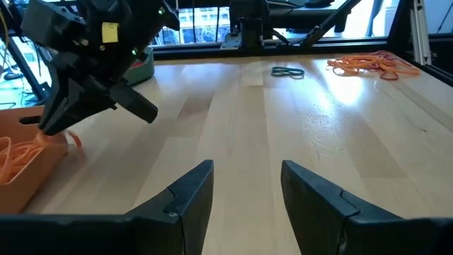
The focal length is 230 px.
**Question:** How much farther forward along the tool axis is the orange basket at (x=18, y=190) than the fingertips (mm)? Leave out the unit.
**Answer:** 84

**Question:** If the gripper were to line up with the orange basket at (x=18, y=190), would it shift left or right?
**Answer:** left

